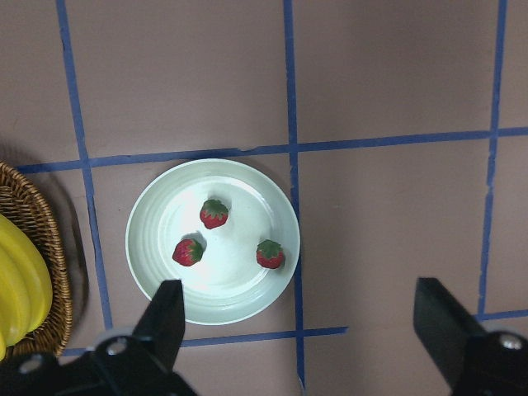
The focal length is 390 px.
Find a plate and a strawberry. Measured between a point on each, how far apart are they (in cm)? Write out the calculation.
Plate: at (228, 288), depth ≈ 47.3 cm
Strawberry: at (270, 253), depth ≈ 43.9 cm
Offset in the image plane ≈ 7.0 cm
Depth offset = 47.3 - 43.9 = 3.4 cm
Straight-line distance = √(offset in the image plane² + depth offset²) = √(7.0² + 3.4²) = 7.8 cm
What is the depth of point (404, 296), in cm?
49.6
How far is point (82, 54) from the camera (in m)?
0.41
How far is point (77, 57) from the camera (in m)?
0.41
